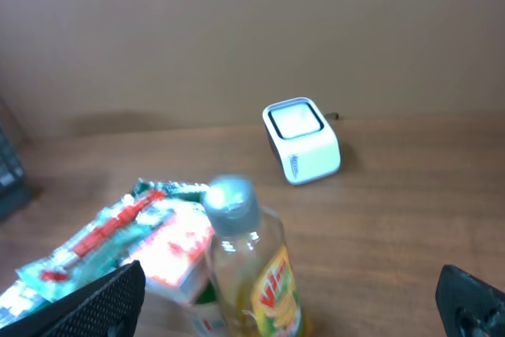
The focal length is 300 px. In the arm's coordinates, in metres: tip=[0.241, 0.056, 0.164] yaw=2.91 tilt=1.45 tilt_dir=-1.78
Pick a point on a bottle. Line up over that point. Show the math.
Bottle: pixel (252, 281)
Going straight down, the gripper lands: below the image
Error right in the image ≈ -0.036 m
Error up in the image ≈ 0.060 m
Image right, in the arm's axes = (cos(yaw), sin(yaw)) = (cos(2.91), sin(2.91)) = (-0.973, 0.230)
Image up, in the arm's axes = (-sin(yaw), cos(yaw)) = (-0.230, -0.973)
Move = error right × image right + error up × image up = -0.036 × (-0.973, 0.230) + 0.060 × (-0.230, -0.973) = (0.021, -0.067) m
New position = tip + move = (0.241, 0.056) + (0.021, -0.067) = (0.262, -0.011) m
Length of the move = √(0.021² + (-0.067)²) = 0.070 m
Already lined up (within 0.02 m)? 0.070 ≥ 0.02, so no
